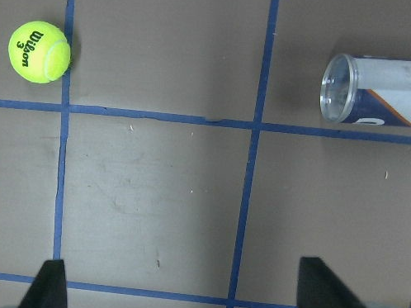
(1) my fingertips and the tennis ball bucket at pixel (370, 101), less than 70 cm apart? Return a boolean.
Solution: True
